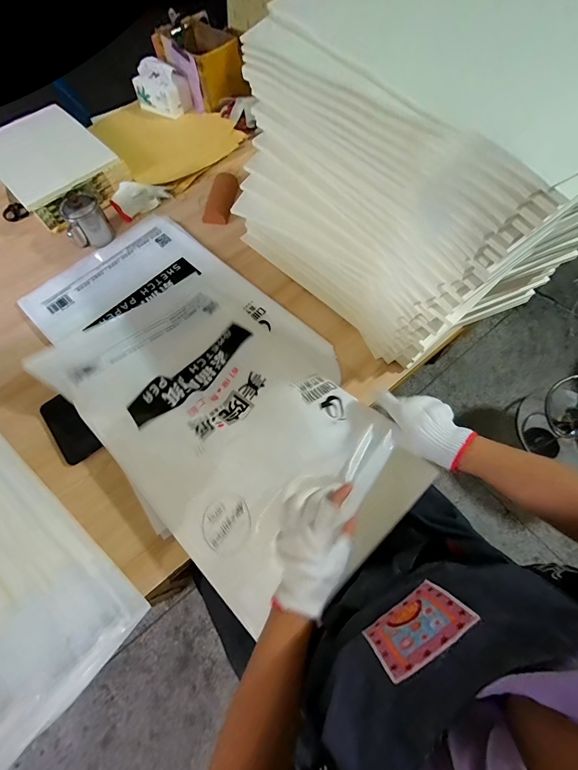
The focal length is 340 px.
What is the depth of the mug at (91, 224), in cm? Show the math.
Endpoints: (69, 193), (100, 248)
True size ≈ 15.6 cm
Size in pixels = √((100 - 69)² + (248 - 193)²) = 63 px
Distance from the camera = focal length × true size / size in pixels = 340 × 15.6 / 63 = 84.2 cm
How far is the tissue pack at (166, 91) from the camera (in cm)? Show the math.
Endpoints: (161, 60), (161, 116)
True size ≈ 16.7 cm
Size in pixels = 116 - 60 = 56 px
Distance from the camera = focal length × true size / size in pixels = 340 × 16.7 / 56 = 101.4 cm
